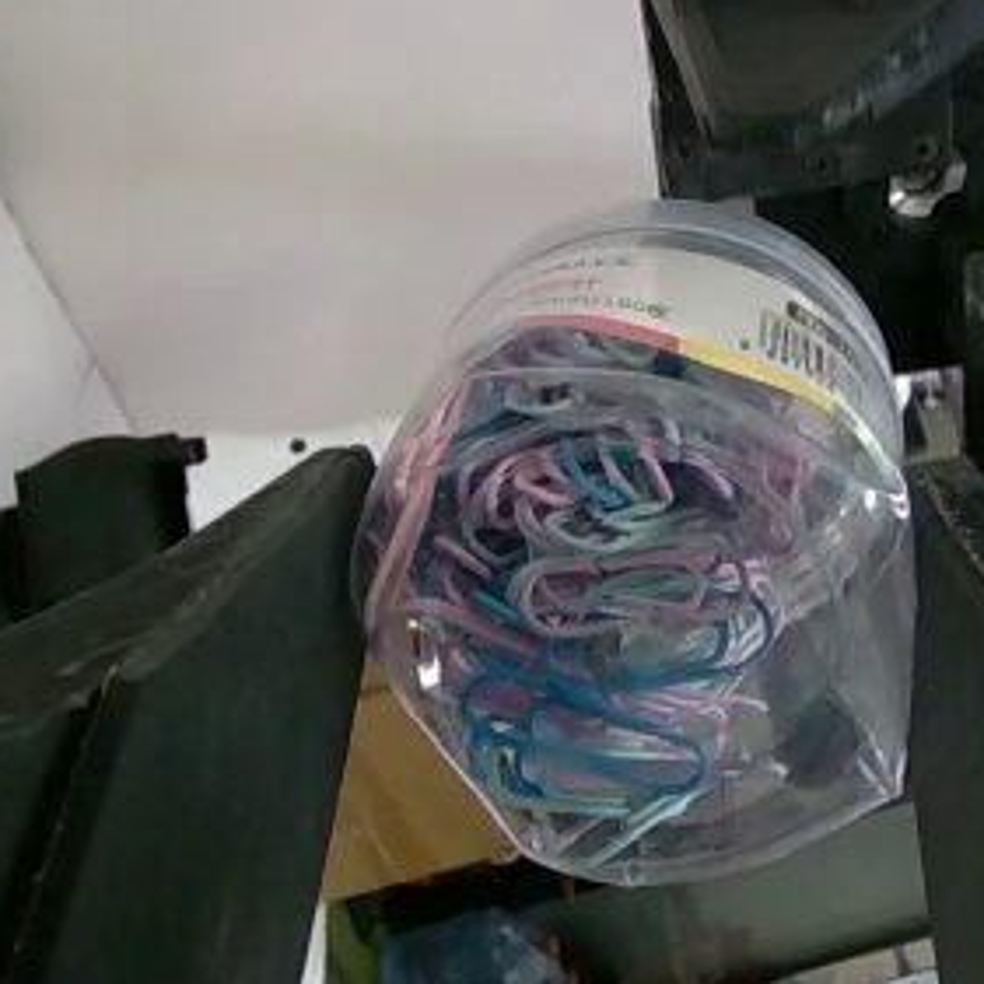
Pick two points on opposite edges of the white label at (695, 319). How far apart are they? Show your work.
Physical size ≈ 3.9 cm
Endpoints: (510, 277), (858, 356)
Size in the image = √((858 − 510)² + (356 − 277)²) = 357 px
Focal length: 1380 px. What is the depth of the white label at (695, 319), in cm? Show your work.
Depth = focal length × physical size ÷ size in the image = 1380 × 3.9 ÷ 357 = 15.1 cm
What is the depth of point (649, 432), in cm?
12.6
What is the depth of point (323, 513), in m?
0.128
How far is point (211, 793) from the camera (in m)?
0.098
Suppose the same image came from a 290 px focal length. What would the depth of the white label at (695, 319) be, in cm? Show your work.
Depth = focal length × physical size ÷ size in the image = 290 × 3.9 ÷ 357 = 3.2 cm
